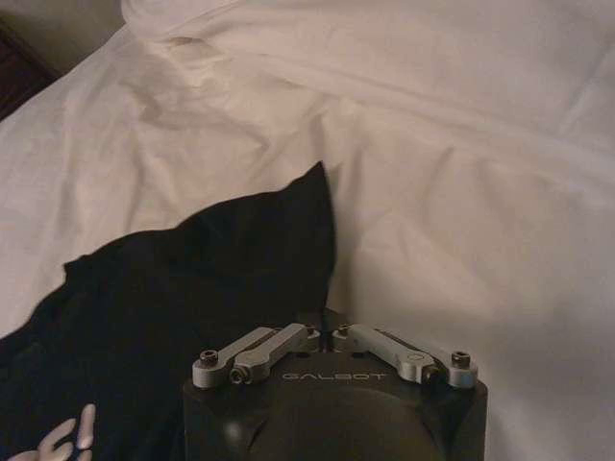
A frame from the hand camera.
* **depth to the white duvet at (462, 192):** 26.2 cm.
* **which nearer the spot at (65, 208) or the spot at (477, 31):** The spot at (477, 31).
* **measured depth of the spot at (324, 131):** 38.0 cm.
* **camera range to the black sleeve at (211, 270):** 33.9 cm.
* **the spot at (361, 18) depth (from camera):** 31.0 cm.
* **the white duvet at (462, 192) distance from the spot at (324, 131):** 16.6 cm.
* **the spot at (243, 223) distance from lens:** 35.3 cm.
